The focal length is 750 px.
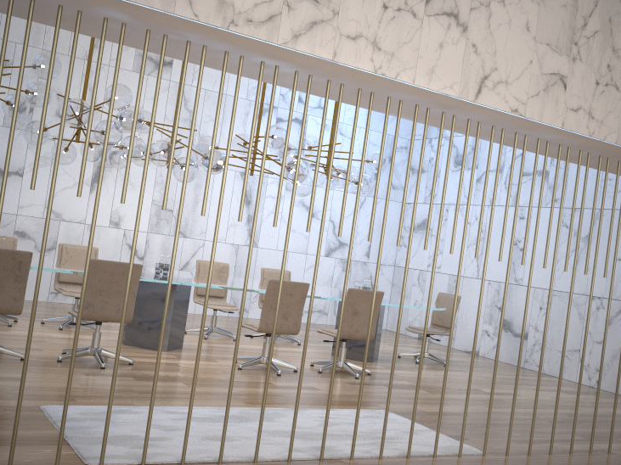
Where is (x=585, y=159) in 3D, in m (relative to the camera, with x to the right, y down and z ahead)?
(2.46, -0.66, 6.69)

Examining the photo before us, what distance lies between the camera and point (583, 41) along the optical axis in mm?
5569

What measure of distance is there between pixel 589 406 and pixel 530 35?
5.15 metres

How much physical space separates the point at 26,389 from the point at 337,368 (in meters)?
4.02

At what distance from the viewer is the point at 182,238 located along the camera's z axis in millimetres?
12509

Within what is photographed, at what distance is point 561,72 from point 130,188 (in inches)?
318

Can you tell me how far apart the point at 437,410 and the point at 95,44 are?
7839 millimetres

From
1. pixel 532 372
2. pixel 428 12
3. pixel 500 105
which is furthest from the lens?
pixel 532 372

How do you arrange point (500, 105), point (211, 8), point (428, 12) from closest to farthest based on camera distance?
1. point (211, 8)
2. point (428, 12)
3. point (500, 105)

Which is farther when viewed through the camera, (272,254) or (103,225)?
(272,254)

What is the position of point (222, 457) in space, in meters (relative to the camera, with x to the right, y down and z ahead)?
(-0.53, 1.36, 4.57)

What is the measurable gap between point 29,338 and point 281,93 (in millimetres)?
9828

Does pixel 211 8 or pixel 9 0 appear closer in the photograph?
pixel 9 0

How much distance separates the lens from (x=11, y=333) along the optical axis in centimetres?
819

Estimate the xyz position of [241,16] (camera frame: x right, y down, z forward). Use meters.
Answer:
(-0.38, -1.21, 4.20)

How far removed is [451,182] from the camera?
13576mm

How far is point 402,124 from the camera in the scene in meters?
14.6

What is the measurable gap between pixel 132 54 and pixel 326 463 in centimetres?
877

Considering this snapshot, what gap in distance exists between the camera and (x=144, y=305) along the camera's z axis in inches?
333

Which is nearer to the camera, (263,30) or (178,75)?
(263,30)

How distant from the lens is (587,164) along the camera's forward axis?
6.06 m

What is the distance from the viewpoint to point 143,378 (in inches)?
269

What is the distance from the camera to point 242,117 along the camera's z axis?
12.9 metres
